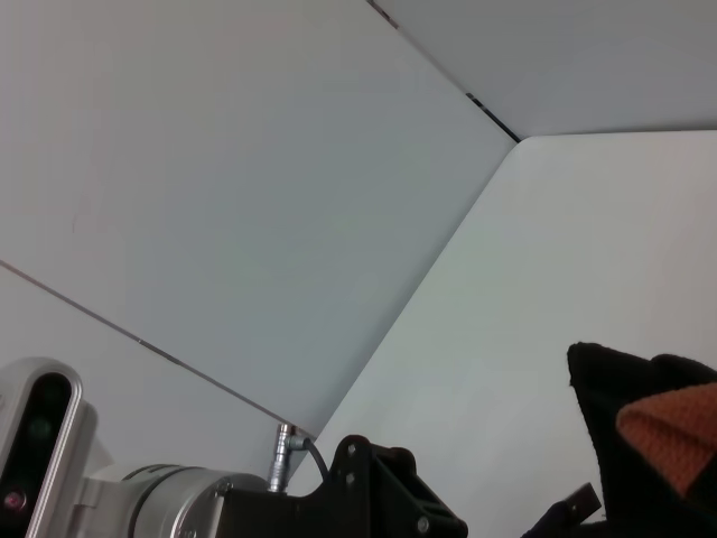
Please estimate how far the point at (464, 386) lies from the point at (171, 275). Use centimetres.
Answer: Roughly 30 centimetres.
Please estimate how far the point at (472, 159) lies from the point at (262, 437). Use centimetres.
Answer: Roughly 39 centimetres.
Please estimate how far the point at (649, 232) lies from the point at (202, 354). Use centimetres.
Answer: Roughly 44 centimetres.
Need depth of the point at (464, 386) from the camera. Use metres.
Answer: Approximately 0.59 metres.
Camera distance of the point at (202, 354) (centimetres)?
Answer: Estimated at 70 centimetres.
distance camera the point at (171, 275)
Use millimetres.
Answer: About 670 millimetres from the camera.
